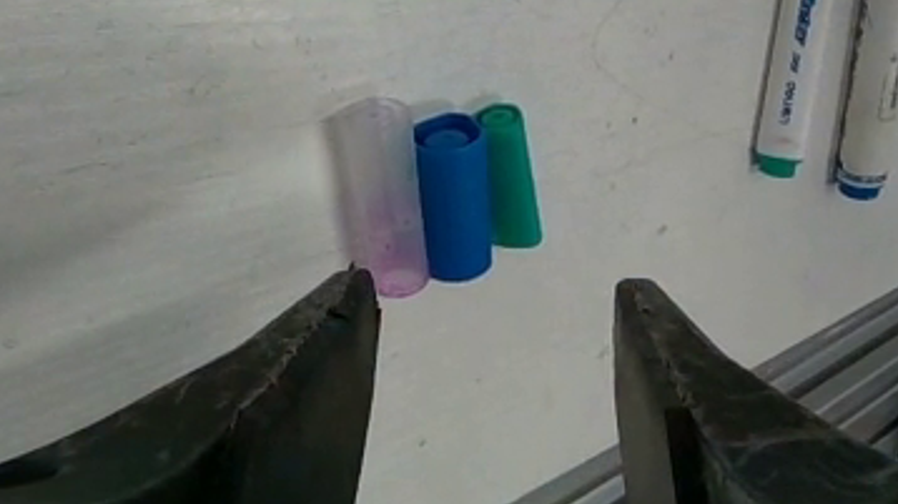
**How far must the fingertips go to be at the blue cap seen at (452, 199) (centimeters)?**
roughly 4.6 centimeters

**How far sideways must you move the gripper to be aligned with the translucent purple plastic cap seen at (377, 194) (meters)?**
About 0.024 meters left, I think.

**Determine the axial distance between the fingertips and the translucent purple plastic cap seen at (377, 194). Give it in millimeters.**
38 millimeters along the approach axis.

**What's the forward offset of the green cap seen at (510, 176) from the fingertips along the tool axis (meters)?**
0.049 meters forward.

